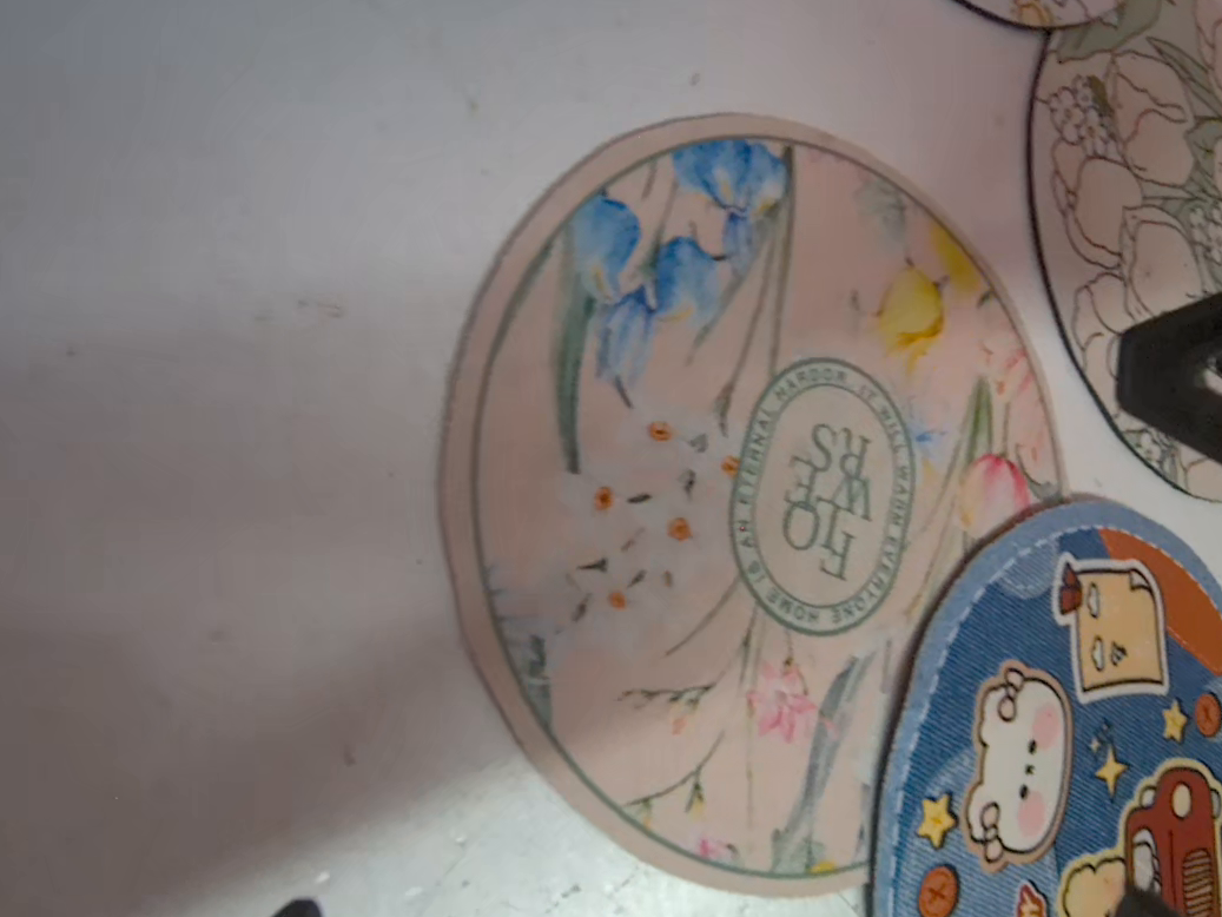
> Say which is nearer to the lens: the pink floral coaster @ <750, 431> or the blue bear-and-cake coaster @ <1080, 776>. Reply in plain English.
The pink floral coaster is closer.
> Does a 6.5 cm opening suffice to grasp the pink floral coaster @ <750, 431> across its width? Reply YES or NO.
NO
